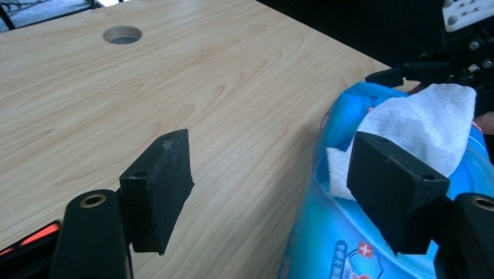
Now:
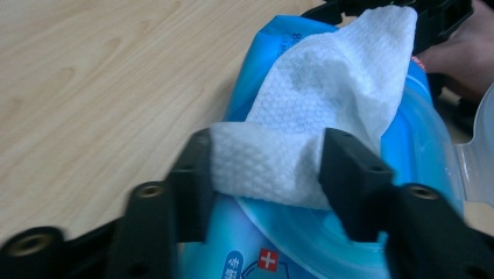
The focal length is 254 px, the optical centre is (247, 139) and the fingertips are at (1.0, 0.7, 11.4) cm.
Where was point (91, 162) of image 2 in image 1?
[208, 175]
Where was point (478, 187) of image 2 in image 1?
out of view
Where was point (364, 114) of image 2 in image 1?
[433, 160]
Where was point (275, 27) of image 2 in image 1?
[356, 90]
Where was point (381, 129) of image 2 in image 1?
[448, 172]
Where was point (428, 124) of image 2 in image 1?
[486, 174]
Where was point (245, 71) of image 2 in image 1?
[333, 119]
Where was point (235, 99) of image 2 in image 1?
[328, 139]
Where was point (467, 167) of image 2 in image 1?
out of view
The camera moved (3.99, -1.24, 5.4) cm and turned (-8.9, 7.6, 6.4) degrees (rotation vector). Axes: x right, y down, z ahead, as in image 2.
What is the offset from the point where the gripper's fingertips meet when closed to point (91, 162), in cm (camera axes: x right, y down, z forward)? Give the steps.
Match in image 1: (208, 175)
Lens distortion: small
With the camera's turn undone = (208, 175) rotated by (8.9, -7.6, -6.4) degrees = (175, 142)
Shift in x = 175 − 91 = 84 px
Pixels from centre = 175 − 247 = -72 px
Depth = (focal length × move right − pixels from centre × move ahead) / shift = (254 × 3.99 − (-72) × 5.4) / 84 = (1013.46 − (-388.8)) / 84 = 1402.26 / 84 = 16.7 cm
Right of the camera = (x − centre x) × depth / focal length = (91 − 247) × 16.7 / 254 = -10.3 cm
Down from the camera = (y − centre y) × depth / focal length = (162 − 139) × 16.7 / 254 = 1.5 cm
From the fingertips = (right, down, depth) − fingertips = (-10.3, 1.5, 16.7) − (1.0, 0.7, 11.4) = (-11.3, 0.8, 5.3) cm
Would closing now pinch that exact spot? no
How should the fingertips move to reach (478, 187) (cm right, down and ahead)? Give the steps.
Match in image 1: out of view, so can't triangulate
Depth ≈ 9.9 cm
Right of the camera = (x − centre x) × depth / focal length = (478 − 247) × 9.9 / 254 = 9.0 cm
Down from the camera = (y − centre y) × depth / focal length = (187 − 139) × 9.9 / 254 = 1.9 cm
From the fingertips = (right, down, depth) − fingertips = (9.0, 1.9, 9.9) − (1.0, 0.7, 11.4) = (8.0, 1.2, -1.5) cm
Would closing now pinch that exact spot? no
